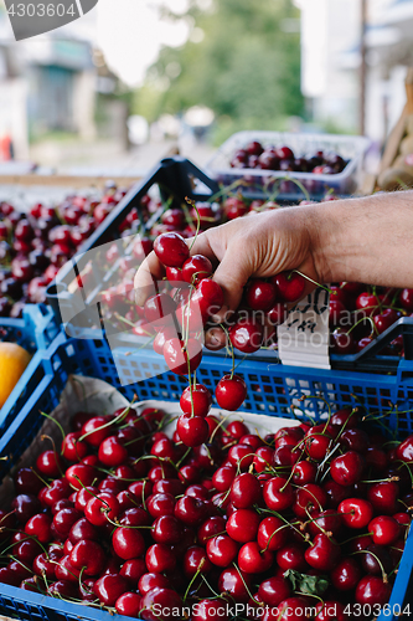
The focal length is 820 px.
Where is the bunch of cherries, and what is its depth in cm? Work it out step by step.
Location: (194, 319)
Edges: (201, 444), (208, 260)
Size in pixels = sqrt((208 - 201)^2 + (444 - 260)^2) = 184 px
True size ≈ 12.8 cm
Distance from the camera = focal length * true size / size in pixels = 820 * 12.8 / 184 = 57.0 cm
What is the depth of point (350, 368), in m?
0.673
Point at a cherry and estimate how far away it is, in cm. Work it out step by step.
Location: (182, 355)
Edges: (164, 352), (201, 358)
Size in pixels = sqrt((201 - 164)^2 + (358 - 352)^2) = 37 px
True size ≈ 2.6 cm
Distance from the camera = focal length * true size / size in pixels = 820 * 2.6 / 37 = 57.6 cm
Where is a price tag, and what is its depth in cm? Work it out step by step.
Location: (306, 333)
Edges: (299, 365), (318, 288)
Size in pixels = sqrt((318 - 299)^2 + (365 - 288)^2) = 79 px
True size ≈ 6.4 cm
Distance from the camera = focal length * true size / size in pixels = 820 * 6.4 / 79 = 66.4 cm
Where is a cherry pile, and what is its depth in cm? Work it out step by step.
Location: (287, 160)
Edges: (233, 155), (345, 165)
Size in pixels = sqrt((345 - 233)^2 + (165 - 155)^2) = 112 px
True size ≈ 13.9 cm
Distance from the camera = focal length * true size / size in pixels = 820 * 13.9 / 112 = 101.8 cm
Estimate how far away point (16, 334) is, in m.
0.841
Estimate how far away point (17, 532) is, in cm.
65.4
